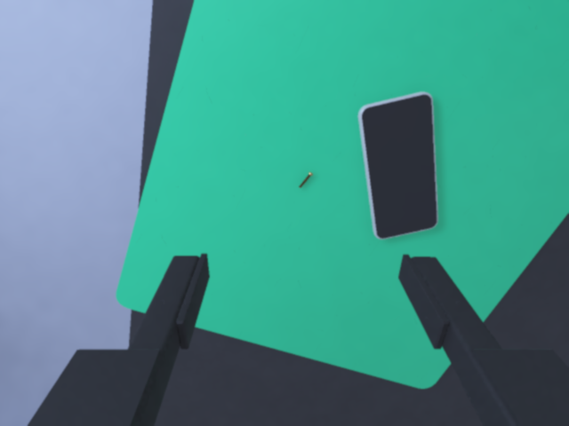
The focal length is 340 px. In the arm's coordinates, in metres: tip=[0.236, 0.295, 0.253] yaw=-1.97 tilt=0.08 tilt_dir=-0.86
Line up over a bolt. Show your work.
Bolt: at (306, 179)
Going straight down, the gripper lands at: (280, 144)
Error right in the picture ≈ 0.027 m
Error up in the picture ≈ -0.035 m
Picture right, in the arm's axes = (cos(yaw), sin(yaw)) = (cos(-1.97), sin(-1.97)) = (-0.389, -0.921)
Picture up, in the arm's axes = (-sin(yaw), cos(yaw)) = (0.921, -0.389)
Move = error right · picture right + error up · picture up = 0.027 · (-0.389, -0.921) + (-0.035) · (0.921, -0.389) = (-0.043, -0.011) m
Target = tip + move = (0.236, 0.295) + (-0.043, -0.011) = (0.193, 0.284) m
Length of the move = √((-0.043)² + (-0.011)²) = 0.044 m
Lined up to begin with (within 0.02 m)? 0.044 ≥ 0.02, so no
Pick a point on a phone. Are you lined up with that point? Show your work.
Phone: at (400, 164)
Going straight down, the gripper lands at: (280, 144)
Error right in the picture ≈ 0.121 m
Error up in the picture ≈ -0.019 m
Picture right, in the arm's axes = (cos(yaw), sin(yaw)) = (cos(-1.97), sin(-1.97)) = (-0.389, -0.921)
Picture up, in the arm's axes = (-sin(yaw), cos(yaw)) = (0.921, -0.389)
Move = error right · picture right + error up · picture up = 0.121 · (-0.389, -0.921) + (-0.019) · (0.921, -0.389) = (-0.065, -0.104) m
Target = tip + move = (0.236, 0.295) + (-0.065, -0.104) = (0.171, 0.191) m
Length of the move = √((-0.065)² + (-0.104)²) = 0.123 m
Lined up (within 0.02 m)? 0.123 ≥ 0.02, so no
